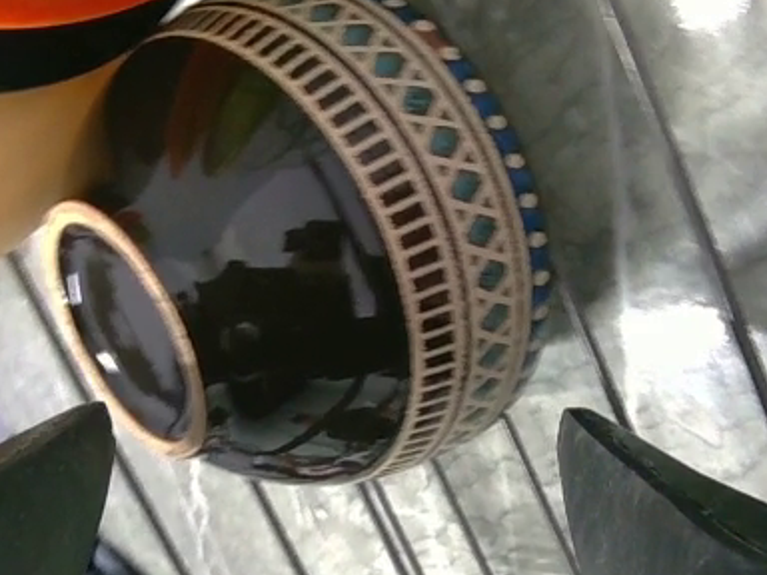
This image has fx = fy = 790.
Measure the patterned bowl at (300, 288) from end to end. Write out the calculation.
Actual span ≈ 9.4 cm
Edges: (180, 17), (404, 465)
Apparent span = √((404 - 180)² + (465 - 17)²) = 501 px
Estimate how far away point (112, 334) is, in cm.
14.8
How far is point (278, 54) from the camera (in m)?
0.131
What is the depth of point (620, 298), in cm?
16.7
